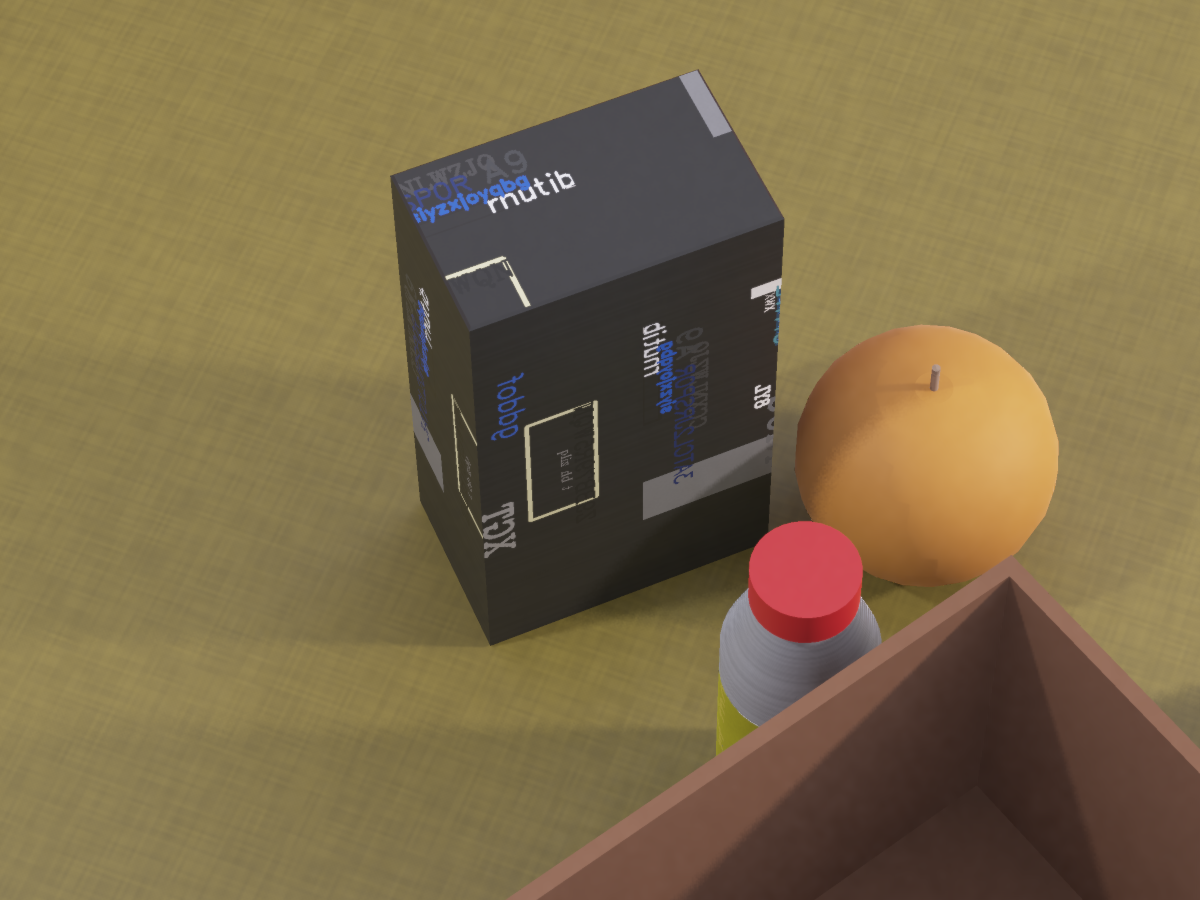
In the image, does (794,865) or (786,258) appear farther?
(786,258)

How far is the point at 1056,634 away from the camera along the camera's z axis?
99.3 centimetres

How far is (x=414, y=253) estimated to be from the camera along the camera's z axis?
102.4cm

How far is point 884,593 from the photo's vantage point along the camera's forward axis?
3.726ft

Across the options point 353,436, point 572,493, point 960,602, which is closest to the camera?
point 960,602

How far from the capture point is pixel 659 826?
0.96 m

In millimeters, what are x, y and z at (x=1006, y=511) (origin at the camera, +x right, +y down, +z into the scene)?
(118, 18, 1091)

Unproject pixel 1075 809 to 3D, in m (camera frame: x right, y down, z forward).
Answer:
(0.132, 0.100, 1.045)

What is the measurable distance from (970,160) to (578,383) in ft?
0.80

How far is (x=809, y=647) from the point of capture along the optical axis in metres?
1.00

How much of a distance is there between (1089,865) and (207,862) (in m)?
0.25

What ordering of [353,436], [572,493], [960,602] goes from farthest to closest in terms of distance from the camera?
[353,436]
[572,493]
[960,602]

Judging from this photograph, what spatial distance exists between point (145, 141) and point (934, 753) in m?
0.35

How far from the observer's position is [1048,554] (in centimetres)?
114.3

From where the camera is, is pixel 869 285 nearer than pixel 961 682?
No

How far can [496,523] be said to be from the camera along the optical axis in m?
1.07

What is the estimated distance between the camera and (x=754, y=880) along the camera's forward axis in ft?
3.40

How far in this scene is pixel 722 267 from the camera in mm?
1015

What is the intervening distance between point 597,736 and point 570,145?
0.621ft

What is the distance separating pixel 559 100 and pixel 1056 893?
12.87 inches

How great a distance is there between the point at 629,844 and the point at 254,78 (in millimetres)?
384

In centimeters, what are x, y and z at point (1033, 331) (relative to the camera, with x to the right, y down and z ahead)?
(13.7, -3.7, 118.8)
